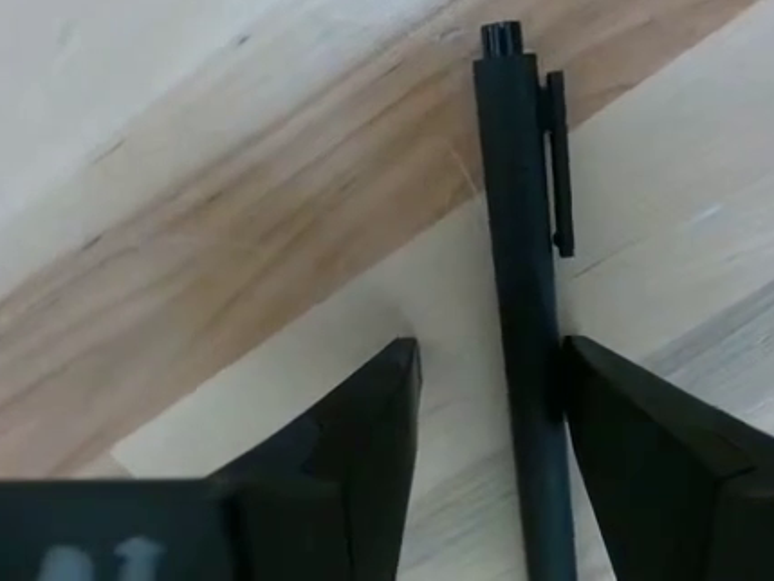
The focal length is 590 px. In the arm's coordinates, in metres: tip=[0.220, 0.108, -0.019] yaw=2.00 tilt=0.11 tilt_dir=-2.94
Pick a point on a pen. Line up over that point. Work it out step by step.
Pen: at (522, 293)
Spot straight below the gripper: (487, 364)
Error right in the image ≈ 0.004 m
Error up in the image ≈ 0.017 m
Image right, in the arm's axes = (cos(yaw), sin(yaw)) = (cos(2.00), sin(2.00)) = (-0.416, 0.909)
Image up, in the arm's axes = (-sin(yaw), cos(yaw)) = (-0.909, -0.416)
Move = error right · image right + error up · image up = 0.004 · (-0.416, 0.909) + 0.017 · (-0.909, -0.416) = (-0.017, -0.003) m
Goal = tip + move = (0.220, 0.108) + (-0.017, -0.003) = (0.203, 0.105) m
Distance to move = √((-0.017)² + (-0.003)²) = 0.017 m
Lined up to begin with (within 0.02 m)? 0.017 < 0.02, so yes
